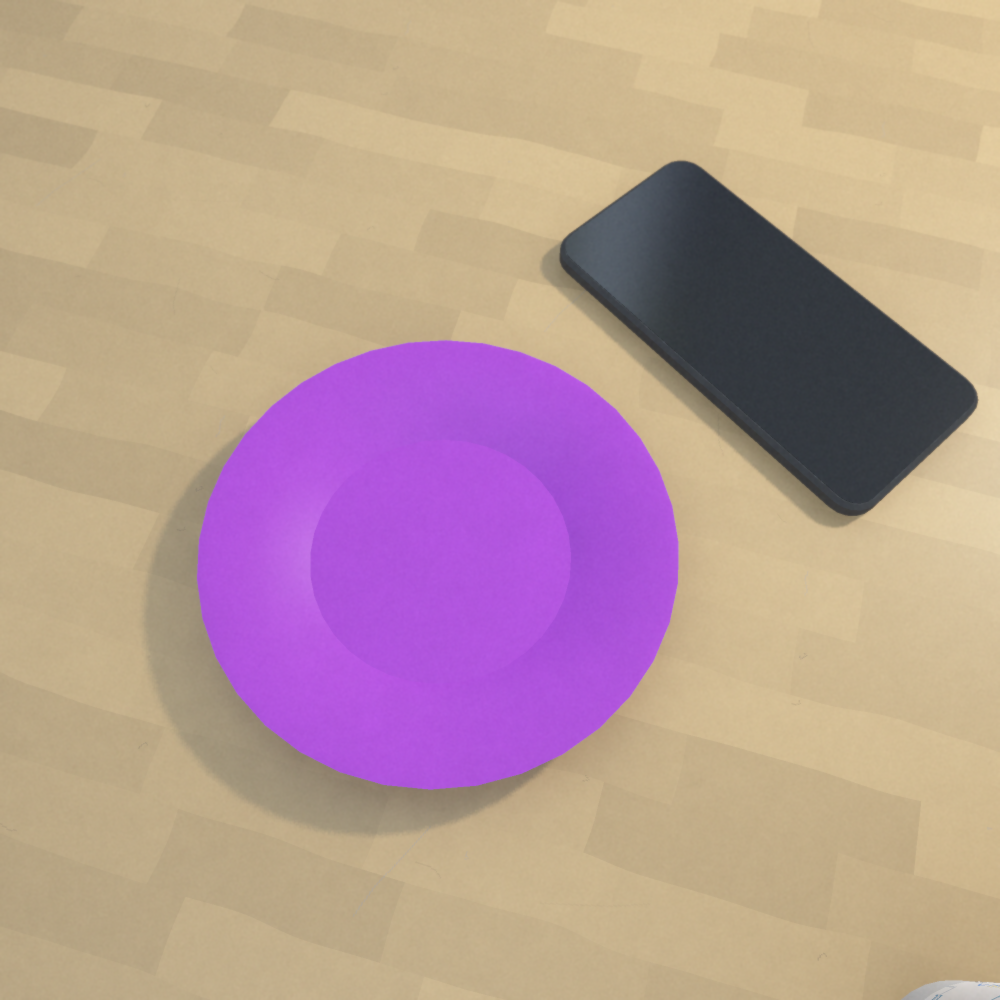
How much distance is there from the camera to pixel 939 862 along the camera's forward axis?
0.30m

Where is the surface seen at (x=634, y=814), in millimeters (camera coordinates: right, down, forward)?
(42, 97, 302)

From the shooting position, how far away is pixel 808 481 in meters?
0.34

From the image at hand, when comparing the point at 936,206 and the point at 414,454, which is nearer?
the point at 414,454

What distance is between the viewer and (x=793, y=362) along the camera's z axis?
0.36 m

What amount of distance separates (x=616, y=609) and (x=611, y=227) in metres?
0.16

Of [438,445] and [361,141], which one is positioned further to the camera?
[361,141]

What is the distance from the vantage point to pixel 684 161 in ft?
1.32

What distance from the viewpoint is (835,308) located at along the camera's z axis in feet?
1.22

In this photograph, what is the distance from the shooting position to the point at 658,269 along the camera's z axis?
37.8 cm

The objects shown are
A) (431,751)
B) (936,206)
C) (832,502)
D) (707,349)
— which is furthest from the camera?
(936,206)

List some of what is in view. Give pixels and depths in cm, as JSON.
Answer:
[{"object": "plate", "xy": [438, 564], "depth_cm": 33.1}]

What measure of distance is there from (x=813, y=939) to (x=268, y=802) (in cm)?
16.9

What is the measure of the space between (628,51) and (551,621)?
0.27 meters

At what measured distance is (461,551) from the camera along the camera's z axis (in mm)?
333

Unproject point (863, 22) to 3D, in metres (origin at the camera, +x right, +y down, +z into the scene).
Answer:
(0.167, -0.220, 0.448)

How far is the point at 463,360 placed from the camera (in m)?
0.35

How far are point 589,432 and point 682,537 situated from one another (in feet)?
0.16
